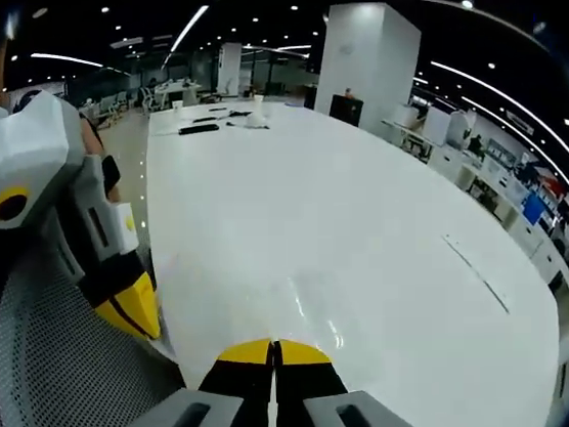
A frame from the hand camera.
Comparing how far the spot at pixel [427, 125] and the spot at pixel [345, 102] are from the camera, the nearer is the spot at pixel [427, 125].
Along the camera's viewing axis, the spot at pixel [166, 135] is 0.72 m out.
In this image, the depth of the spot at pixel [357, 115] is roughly 2.28 m.
